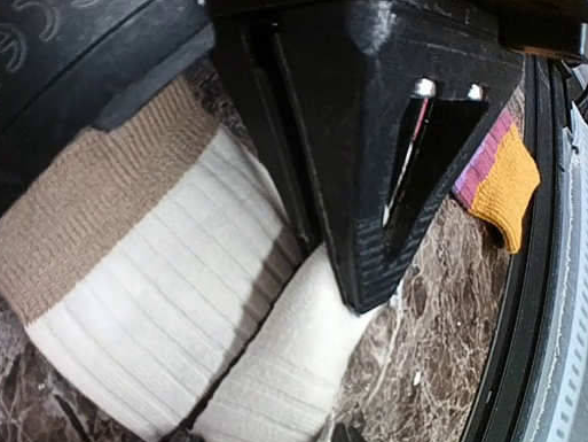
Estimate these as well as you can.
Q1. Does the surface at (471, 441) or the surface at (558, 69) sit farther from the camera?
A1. surface at (558, 69)

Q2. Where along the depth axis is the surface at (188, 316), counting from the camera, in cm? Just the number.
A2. 9.6

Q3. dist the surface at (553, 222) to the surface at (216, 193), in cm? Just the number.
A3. 23.3

